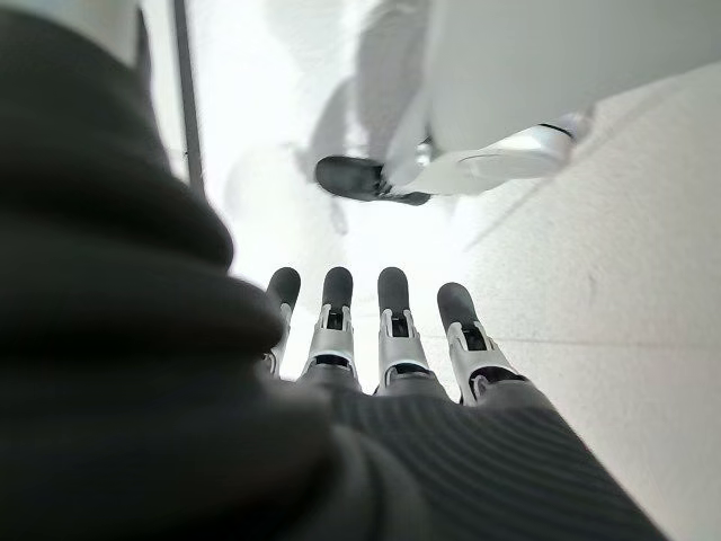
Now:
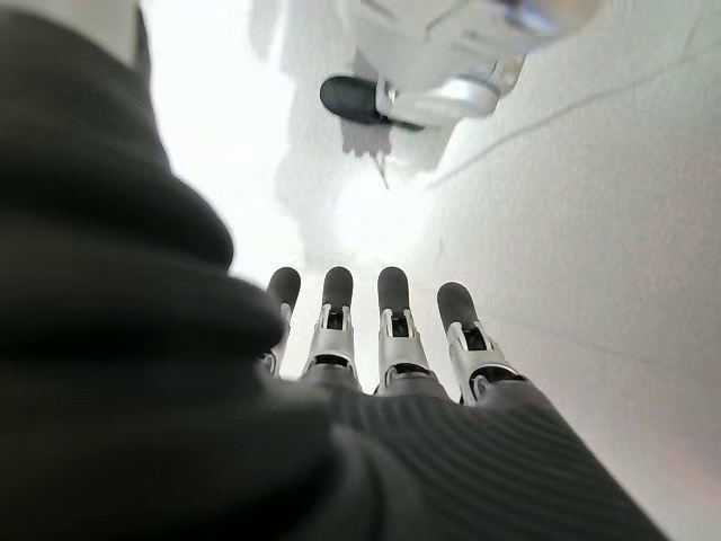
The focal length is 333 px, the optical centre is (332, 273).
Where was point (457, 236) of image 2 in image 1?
[614, 265]
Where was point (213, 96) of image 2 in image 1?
[299, 194]
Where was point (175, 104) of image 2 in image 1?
[260, 214]
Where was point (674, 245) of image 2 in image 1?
out of view
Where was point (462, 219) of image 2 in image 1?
[614, 245]
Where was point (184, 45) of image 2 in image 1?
[259, 153]
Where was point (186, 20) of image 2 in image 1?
[257, 128]
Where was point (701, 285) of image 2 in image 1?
out of view
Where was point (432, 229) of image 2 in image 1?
[581, 266]
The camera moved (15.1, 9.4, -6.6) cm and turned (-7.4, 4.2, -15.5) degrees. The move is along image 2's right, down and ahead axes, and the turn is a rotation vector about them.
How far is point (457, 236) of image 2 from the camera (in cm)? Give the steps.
Match in image 1: (614, 265)
Lens distortion: small
Corrected for the turn = (614, 265) rotated by (7.4, -4.2, 15.5) degrees = (572, 292)
Shift in x = 572 - 457 = 115 px
Pixels from centre = 572 - 332 = 240 px
Depth = (focal length * move right - pixels from centre * move ahead) / shift = (333 * 15.1 - 240 * (-6.6)) / 115 = (5028.3 - (-1584)) / 115 = 6612.3 / 115 = 57.5 cm
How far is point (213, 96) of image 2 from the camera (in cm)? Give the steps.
Match in image 1: (299, 194)
Lens distortion: small
Corrected for the turn = (299, 194) rotated by (7.4, -4.2, 15.5) degrees = (302, 137)
Shift in x = 302 - 213 = 89 px
Pixels from centre = 302 - 332 = -30 px
Depth = (focal length * move right - pixels from centre * move ahead) / shift = (333 * 15.1 - (-30) * (-6.6)) / 89 = (5028.3 - 198) / 89 = 4830.3 / 89 = 54.3 cm
